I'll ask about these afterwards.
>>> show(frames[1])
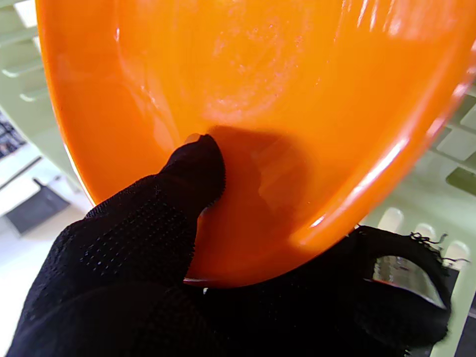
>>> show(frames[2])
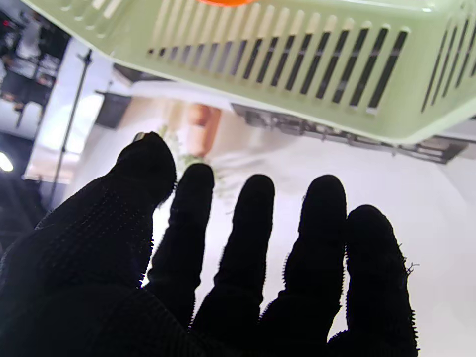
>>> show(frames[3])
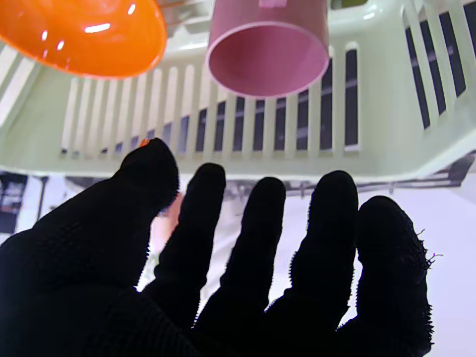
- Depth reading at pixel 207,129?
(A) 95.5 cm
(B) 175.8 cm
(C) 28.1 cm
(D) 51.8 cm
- C
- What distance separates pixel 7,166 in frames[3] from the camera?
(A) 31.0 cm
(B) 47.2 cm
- A
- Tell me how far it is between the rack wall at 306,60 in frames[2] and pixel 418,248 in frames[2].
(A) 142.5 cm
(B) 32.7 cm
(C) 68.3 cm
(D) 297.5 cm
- B
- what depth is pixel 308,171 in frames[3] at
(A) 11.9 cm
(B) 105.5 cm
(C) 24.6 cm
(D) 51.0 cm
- C
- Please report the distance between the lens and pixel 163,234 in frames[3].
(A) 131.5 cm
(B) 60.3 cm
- B
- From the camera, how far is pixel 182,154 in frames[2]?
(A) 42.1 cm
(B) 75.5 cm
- B
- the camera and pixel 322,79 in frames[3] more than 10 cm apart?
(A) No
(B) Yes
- B
